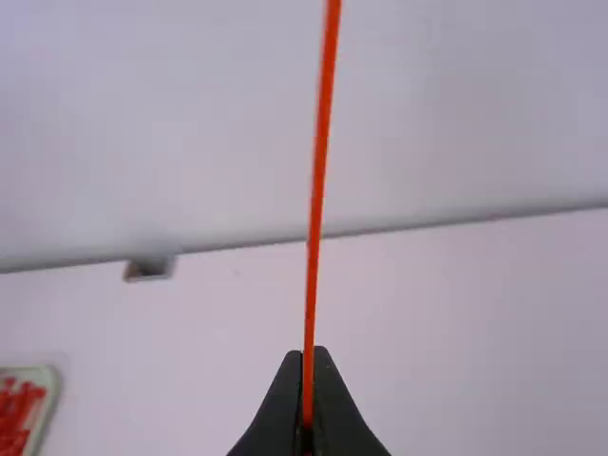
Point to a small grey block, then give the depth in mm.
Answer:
(150,270), 453 mm

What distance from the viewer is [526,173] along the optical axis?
0.348 meters

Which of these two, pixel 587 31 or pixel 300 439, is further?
pixel 587 31

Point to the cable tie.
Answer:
(318, 189)

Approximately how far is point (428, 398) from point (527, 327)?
0.352ft

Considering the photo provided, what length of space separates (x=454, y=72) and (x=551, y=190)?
7.13 inches

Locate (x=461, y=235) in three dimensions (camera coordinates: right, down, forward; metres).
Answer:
(0.161, 0.003, 0.384)

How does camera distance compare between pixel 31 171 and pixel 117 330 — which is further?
pixel 117 330

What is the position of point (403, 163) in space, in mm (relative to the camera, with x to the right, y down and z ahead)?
(90, -63, 342)

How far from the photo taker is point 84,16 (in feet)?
0.811

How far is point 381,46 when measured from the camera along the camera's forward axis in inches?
10.11

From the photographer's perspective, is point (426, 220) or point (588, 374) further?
point (426, 220)

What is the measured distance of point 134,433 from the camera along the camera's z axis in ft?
1.100

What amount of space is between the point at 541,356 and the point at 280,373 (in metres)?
0.311

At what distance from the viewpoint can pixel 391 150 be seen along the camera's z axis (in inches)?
13.01

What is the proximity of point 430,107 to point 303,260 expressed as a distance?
0.198 metres

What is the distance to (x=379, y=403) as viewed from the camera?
0.309m

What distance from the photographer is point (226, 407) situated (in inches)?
13.09

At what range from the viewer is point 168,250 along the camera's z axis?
18.28 inches
